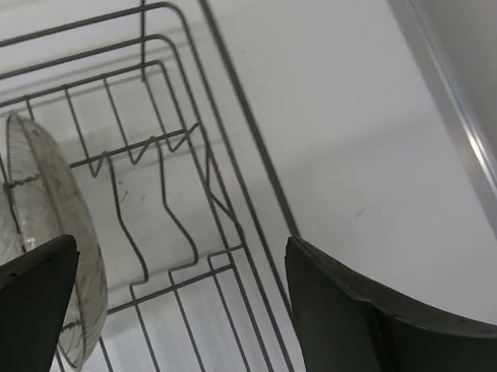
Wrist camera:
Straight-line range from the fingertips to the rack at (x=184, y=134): 19.1 centimetres.
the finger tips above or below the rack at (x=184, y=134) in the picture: Below.
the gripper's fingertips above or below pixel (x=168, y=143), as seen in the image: Below.
